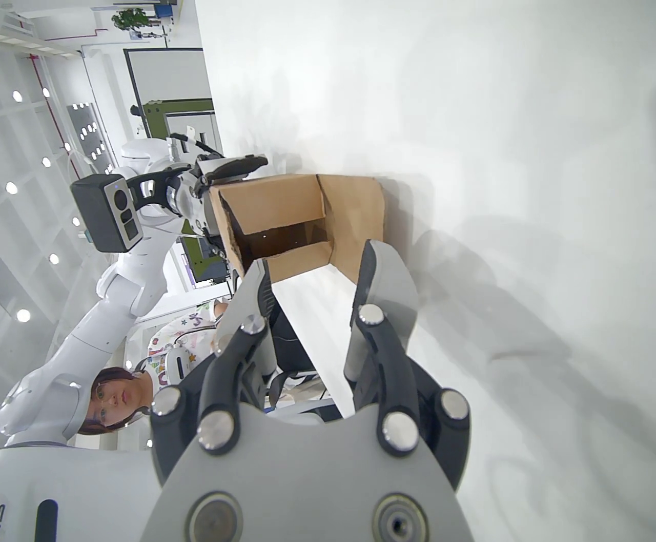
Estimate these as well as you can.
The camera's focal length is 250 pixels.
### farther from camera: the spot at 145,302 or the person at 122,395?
The farther one is the person at 122,395.

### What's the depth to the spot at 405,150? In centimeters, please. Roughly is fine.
It's roughly 12 centimeters from the lens.

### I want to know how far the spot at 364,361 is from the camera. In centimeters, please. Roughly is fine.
8 centimeters, roughly.

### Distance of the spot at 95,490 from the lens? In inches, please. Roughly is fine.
About 11 inches.

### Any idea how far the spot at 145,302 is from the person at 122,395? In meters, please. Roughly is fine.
~0.44 meters

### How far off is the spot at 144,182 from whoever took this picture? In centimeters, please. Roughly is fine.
Looks like 27 centimeters.

